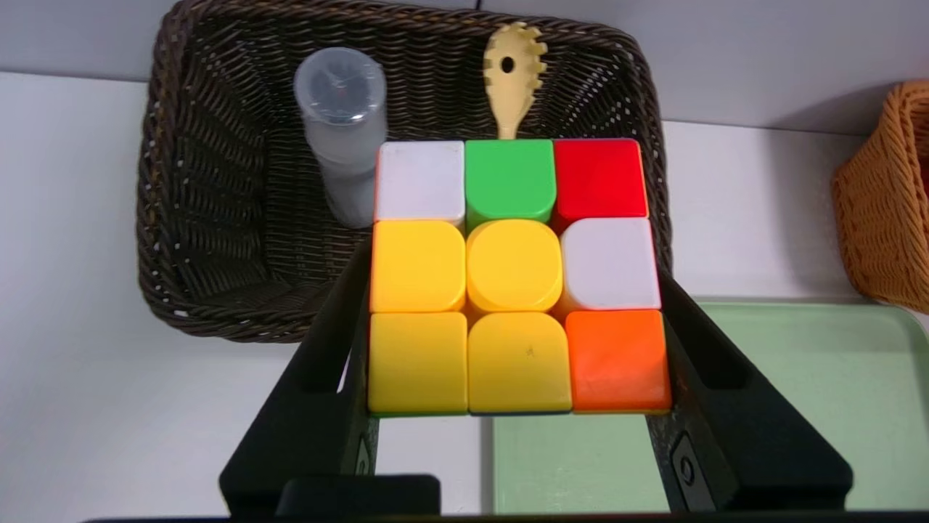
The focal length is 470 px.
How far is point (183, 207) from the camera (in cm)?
26.2
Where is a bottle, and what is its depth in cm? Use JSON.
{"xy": [341, 124], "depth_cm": 20.4}
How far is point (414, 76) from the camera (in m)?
0.326
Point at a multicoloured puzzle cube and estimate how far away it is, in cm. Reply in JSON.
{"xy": [513, 276], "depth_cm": 9.9}
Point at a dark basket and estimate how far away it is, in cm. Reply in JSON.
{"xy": [202, 218], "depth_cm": 27.9}
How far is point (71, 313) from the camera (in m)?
0.322
